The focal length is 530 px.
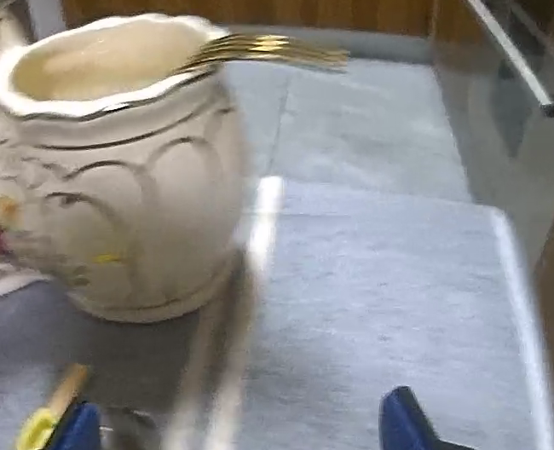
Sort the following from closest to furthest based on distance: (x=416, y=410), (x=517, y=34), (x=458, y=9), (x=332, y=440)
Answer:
(x=416, y=410)
(x=332, y=440)
(x=517, y=34)
(x=458, y=9)

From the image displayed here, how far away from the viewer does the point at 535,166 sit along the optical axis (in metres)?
0.712

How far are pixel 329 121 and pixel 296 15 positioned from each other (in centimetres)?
44.9

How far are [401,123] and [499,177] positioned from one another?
484 millimetres

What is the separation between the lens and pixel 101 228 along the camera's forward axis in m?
0.155

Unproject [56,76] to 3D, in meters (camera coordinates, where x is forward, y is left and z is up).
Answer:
(0.181, 0.082, 0.058)

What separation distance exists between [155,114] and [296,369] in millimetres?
102

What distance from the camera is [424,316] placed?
202mm

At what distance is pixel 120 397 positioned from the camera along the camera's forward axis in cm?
17.4

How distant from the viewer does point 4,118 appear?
148 mm

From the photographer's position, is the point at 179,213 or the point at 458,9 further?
the point at 458,9

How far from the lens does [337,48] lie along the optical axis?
62.89 inches

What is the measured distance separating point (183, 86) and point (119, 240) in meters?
0.052

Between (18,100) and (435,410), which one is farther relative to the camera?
(435,410)

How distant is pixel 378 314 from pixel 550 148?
1.915 ft

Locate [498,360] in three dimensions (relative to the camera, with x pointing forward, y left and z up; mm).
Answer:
(185, -86, -50)

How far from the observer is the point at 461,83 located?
118.8 cm

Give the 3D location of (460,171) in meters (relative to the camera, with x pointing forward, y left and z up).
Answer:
(1.160, -0.424, 0.128)

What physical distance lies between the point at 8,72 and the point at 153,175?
0.066m

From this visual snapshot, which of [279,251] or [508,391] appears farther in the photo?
[279,251]

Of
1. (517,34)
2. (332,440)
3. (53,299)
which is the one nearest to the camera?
(332,440)

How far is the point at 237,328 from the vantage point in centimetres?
19.8

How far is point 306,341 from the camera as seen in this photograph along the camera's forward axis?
0.194m
